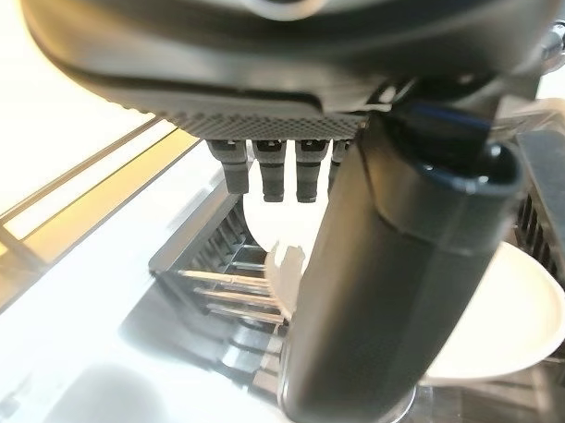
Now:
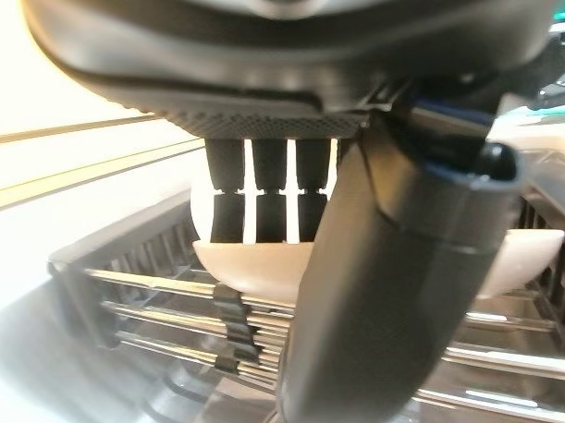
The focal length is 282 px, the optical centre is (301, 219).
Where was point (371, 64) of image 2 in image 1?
on the gripper
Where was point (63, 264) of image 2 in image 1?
[161, 271]
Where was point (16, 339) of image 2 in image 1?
[145, 323]
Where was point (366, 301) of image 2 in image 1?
on the gripper
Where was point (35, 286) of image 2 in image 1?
[146, 287]
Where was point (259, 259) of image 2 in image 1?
hidden
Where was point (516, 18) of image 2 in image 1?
on the gripper
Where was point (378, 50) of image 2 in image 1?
on the gripper
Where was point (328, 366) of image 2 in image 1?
on the gripper
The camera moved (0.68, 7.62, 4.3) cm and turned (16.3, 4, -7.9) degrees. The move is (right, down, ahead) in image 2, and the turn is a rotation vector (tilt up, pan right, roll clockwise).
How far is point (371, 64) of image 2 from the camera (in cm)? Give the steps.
Same point in image 1: it moves with the camera, so can't triangulate
Depth ≈ 5.1 cm
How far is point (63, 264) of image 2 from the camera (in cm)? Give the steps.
Same point in image 1: (161, 271)
Lens distortion: small
Corrected for the turn = (161, 271) rotated by (-16.3, -4, 7.9) degrees = (108, 340)
Parallax in y = 340 − 264 = 76 px
Pixels from centre = 340 − 219 = 121 px
Depth = (focal length × move down − pixels from centre × move ahead) ÷ parallax = (282 × 7.62 − 121 × 4.3) ÷ 76 = (2148.84 − 520.3) ÷ 76 = 1628.54 ÷ 76 = 21.4 cm
